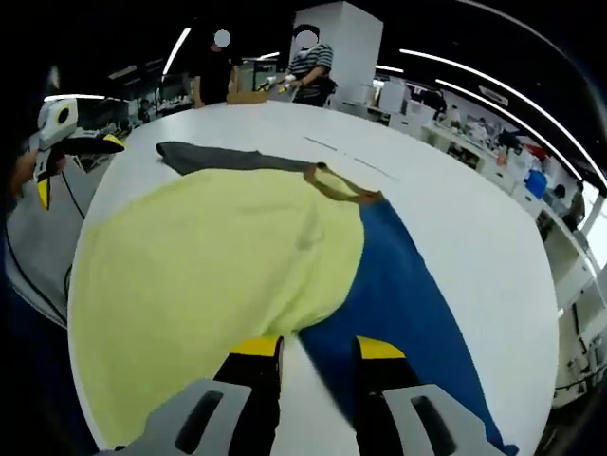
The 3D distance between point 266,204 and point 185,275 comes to 12.8 centimeters.
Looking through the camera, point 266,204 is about 23.8 centimeters away.
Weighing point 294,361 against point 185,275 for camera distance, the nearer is point 294,361.
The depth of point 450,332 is 13.9 centimeters.
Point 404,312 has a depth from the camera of 15.1 centimeters.
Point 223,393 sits 5.2 centimeters from the camera.
